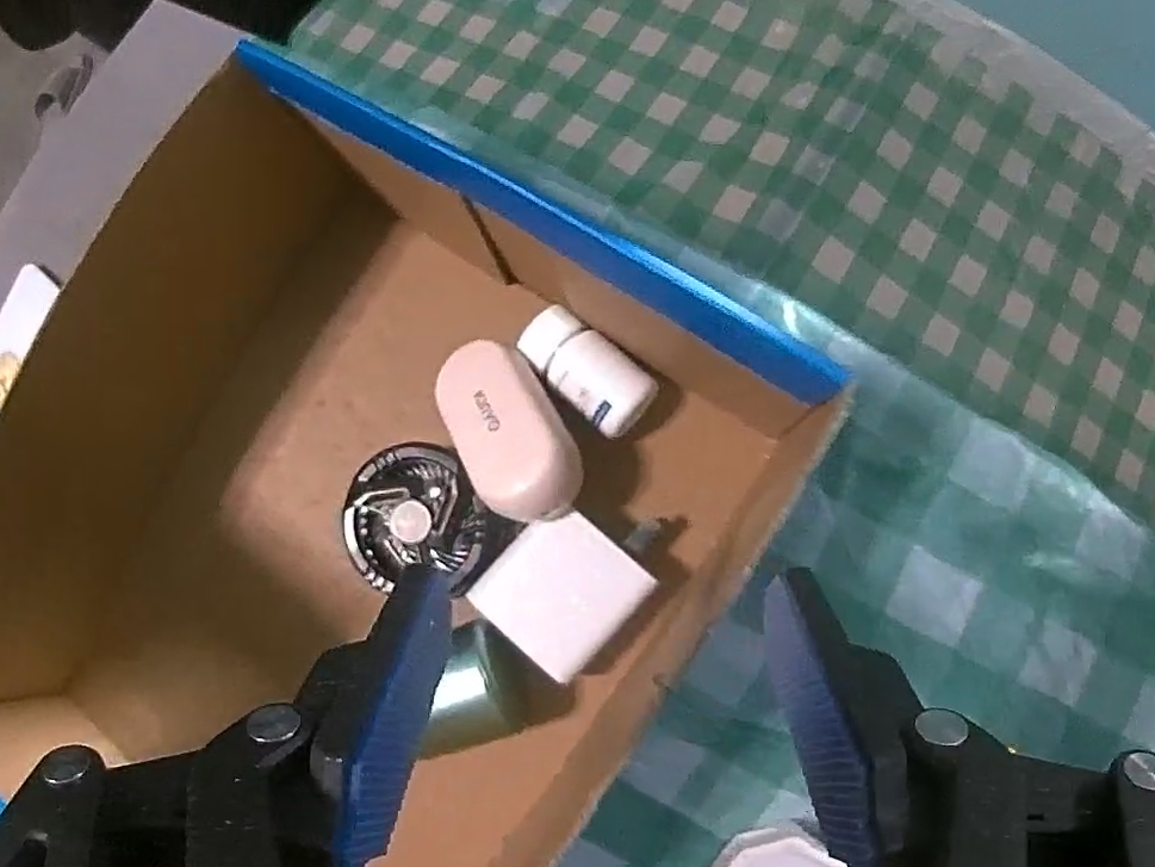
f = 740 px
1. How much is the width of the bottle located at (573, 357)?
2.6 centimeters.
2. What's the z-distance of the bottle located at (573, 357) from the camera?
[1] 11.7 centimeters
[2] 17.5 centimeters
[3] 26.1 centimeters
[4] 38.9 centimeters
[3] 26.1 centimeters
